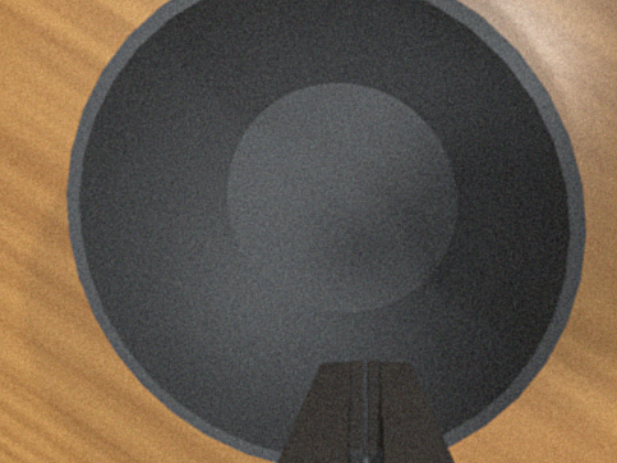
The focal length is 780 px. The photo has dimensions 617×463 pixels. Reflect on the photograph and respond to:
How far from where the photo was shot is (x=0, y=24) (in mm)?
202

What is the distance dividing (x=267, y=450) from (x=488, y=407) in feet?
0.166

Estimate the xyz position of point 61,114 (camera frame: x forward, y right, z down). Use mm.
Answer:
(205, -64, -30)

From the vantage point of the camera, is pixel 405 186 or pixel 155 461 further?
pixel 155 461

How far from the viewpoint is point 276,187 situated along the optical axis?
19.3cm

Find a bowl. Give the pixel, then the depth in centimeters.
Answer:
(323, 200), 19.1 centimeters

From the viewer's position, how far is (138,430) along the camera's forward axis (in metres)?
0.225

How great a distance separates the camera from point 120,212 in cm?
18.1

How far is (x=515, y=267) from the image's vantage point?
0.170 meters

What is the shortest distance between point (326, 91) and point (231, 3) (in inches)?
1.36

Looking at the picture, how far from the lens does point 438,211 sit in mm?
185

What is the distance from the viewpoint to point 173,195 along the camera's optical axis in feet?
0.623

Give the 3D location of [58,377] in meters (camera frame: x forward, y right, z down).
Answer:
(0.227, -0.071, 0.042)

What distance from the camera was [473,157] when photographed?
0.176 meters

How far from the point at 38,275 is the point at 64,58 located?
0.199 ft

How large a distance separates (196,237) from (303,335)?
0.036 m
